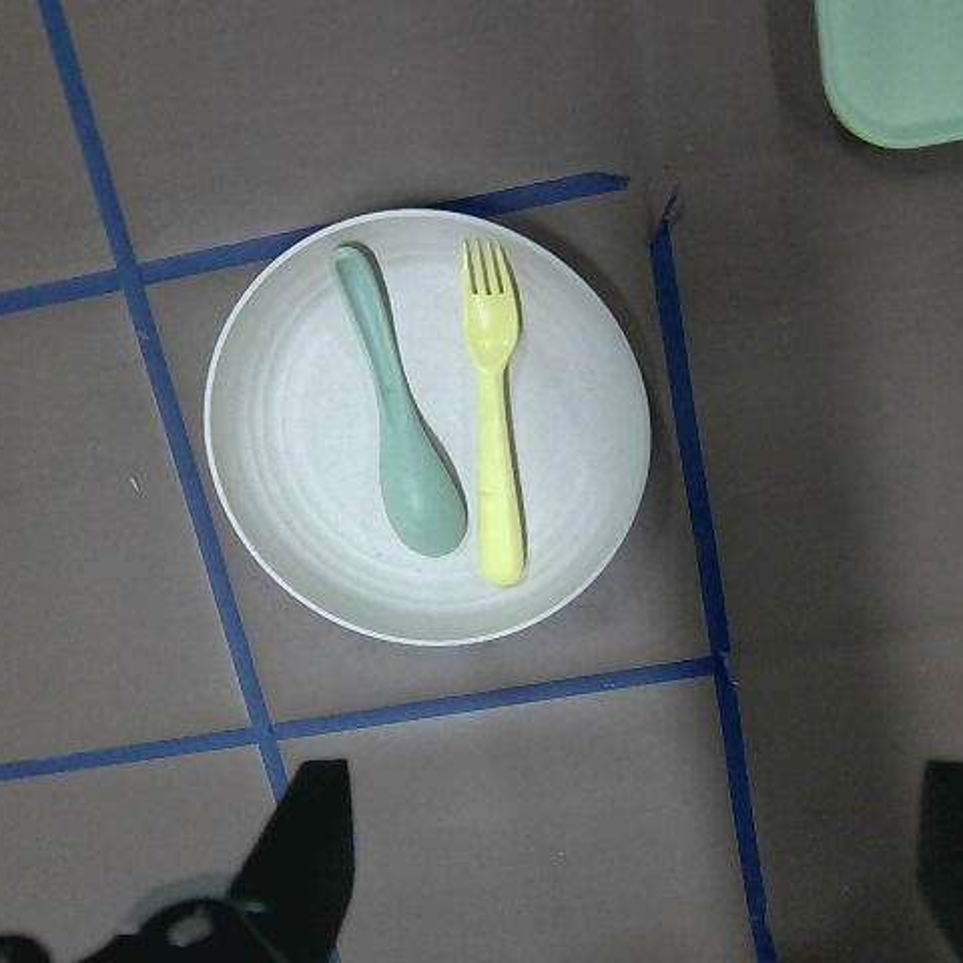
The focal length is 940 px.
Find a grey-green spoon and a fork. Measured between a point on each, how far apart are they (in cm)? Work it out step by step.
Grey-green spoon: at (424, 502), depth ≈ 44.1 cm
Fork: at (490, 309), depth ≈ 41.4 cm
Offset across the image ≈ 9.2 cm
Depth offset = 44.1 - 41.4 = 2.7 cm
Straight-line distance = √(offset across the image² + depth offset²) = √(9.2² + 2.7²) = 9.6 cm
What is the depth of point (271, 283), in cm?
40.6
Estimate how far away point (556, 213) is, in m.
0.42
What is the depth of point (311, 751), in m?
0.49
